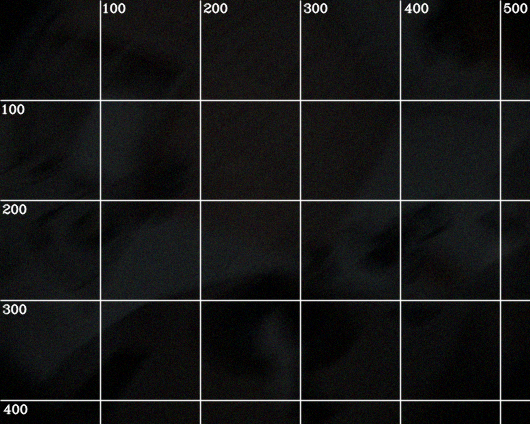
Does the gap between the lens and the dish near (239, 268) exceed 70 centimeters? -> Nope
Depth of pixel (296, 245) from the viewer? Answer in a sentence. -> The distance from the camera to pixel (296, 245) is 98.0 centimeters.
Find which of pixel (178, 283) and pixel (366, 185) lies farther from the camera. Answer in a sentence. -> In this photo, of pixel (178, 283) and pixel (366, 185), the more distant one is pixel (366, 185).
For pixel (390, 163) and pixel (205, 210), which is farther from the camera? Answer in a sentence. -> Of the two, pixel (390, 163) and pixel (205, 210), the farther is pixel (390, 163).
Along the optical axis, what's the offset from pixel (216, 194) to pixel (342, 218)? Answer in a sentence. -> The extra depth of pixel (342, 218) over pixel (216, 194) is 48.7 centimeters.
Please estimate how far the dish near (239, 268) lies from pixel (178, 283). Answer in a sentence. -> The dish near (239, 268) and pixel (178, 283) sit about 24.0 centimeters from each other.
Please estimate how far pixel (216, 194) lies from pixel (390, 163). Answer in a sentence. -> The distance separating pixel (216, 194) and pixel (390, 163) is roughly 145.4 centimeters.
